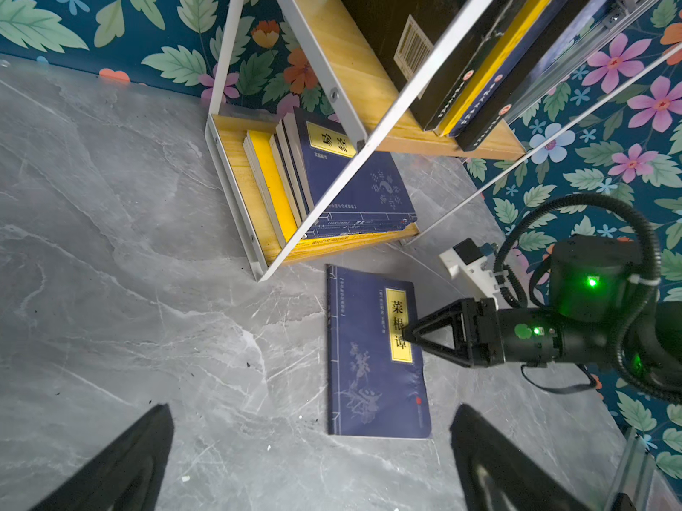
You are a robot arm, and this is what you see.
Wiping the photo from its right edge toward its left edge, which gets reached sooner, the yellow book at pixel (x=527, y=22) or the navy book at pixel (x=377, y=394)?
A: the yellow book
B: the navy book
A
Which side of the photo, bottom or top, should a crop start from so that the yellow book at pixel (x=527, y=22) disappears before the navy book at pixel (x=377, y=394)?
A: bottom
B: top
B
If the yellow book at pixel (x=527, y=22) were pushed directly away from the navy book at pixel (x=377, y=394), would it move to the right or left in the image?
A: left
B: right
B
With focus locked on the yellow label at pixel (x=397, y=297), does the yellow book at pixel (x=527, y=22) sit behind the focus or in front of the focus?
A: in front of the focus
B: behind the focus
A
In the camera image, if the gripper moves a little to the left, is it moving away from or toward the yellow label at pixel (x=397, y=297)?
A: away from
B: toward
A
